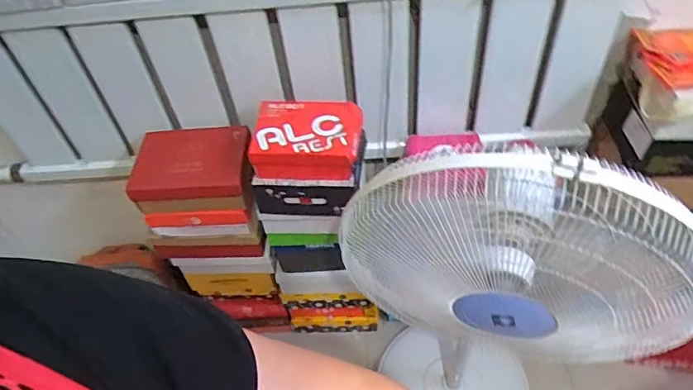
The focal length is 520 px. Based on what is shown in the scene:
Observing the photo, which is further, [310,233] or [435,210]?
[310,233]

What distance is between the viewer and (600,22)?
3.555 ft

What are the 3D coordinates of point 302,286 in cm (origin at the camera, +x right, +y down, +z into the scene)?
(-12.2, 25.2, 143.8)

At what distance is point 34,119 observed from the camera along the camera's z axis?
1238 mm

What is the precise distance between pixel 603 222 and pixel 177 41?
2.848 ft

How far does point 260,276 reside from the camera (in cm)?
143.6

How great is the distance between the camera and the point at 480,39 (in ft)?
3.606

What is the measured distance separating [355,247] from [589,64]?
2.497 ft

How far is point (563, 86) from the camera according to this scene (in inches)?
47.66

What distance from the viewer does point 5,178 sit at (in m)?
1.402

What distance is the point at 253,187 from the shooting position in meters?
1.090

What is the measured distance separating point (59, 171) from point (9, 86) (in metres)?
0.271

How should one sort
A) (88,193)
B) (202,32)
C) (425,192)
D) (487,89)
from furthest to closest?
1. (88,193)
2. (487,89)
3. (202,32)
4. (425,192)

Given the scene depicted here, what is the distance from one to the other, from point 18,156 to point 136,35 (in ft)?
1.810

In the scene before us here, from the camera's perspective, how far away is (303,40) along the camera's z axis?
108.1cm

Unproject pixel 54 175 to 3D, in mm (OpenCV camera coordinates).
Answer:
(-771, -51, 1380)

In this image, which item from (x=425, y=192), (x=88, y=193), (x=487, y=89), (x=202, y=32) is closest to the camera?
(x=425, y=192)

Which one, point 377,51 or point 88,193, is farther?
point 88,193

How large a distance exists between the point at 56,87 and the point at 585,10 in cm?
113.9

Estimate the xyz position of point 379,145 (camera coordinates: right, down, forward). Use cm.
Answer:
(8.2, -12.3, 127.7)

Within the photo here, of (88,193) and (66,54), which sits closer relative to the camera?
(66,54)

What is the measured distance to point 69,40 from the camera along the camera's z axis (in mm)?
1059

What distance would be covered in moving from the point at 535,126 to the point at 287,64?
2.009 feet
